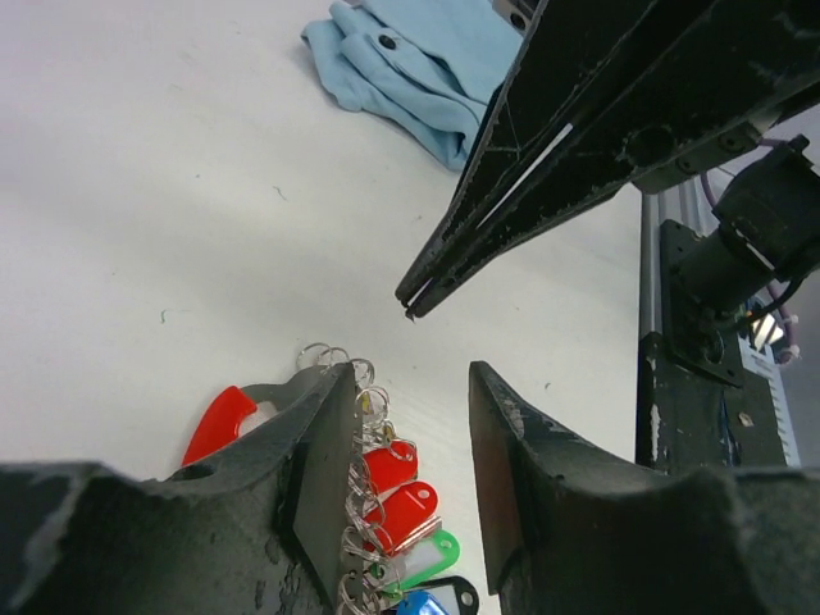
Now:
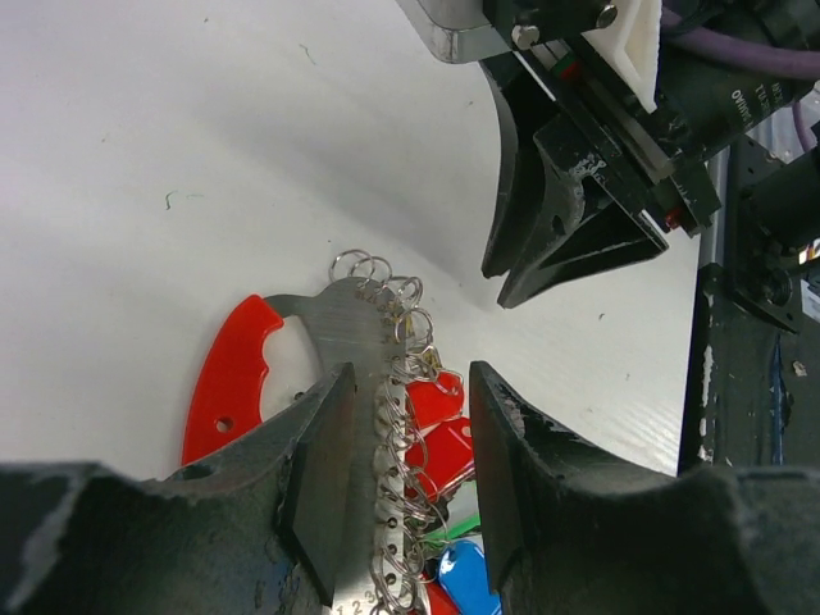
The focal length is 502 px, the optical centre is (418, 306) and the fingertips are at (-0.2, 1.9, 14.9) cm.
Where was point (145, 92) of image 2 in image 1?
[145, 235]
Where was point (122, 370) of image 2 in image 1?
[121, 452]
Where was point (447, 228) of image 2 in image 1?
[398, 321]
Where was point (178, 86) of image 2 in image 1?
[172, 228]
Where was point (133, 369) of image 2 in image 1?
[131, 450]
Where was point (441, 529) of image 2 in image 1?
[395, 581]
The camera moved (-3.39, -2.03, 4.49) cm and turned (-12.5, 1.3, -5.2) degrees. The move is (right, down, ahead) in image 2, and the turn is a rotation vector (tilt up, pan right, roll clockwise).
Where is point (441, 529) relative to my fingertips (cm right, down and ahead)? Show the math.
In image 1: (395, 581)
Lens distortion: small
Without the rotation = (395, 581) rotated by (12.5, -1.3, 5.2) degrees = (368, 449)
Parallax in y = 449 - 529 = -80 px
Pixels from centre = 449 - 306 = 143 px
Depth = (focal length * move down - pixels from centre * move ahead) / parallax = (502 * (-2.03) - 143 * 4.49) / (-80) = (-1019.06 - 642.07) / (-80) = -1661.13 / (-80) = 20.8 cm
Right of the camera = (x - centre x) * depth / focal length = (441 - 418) * 20.8 / 502 = 1.0 cm
Down from the camera = (y - centre y) * depth / focal length = (529 - 306) * 20.8 / 502 = 9.2 cm
From the fingertips = (right, down, depth) - fingertips = (1.0, 9.2, 20.8) - (-0.2, 1.9, 14.9) = (1.2, 7.3, 5.9) cm
Between the fingers? no
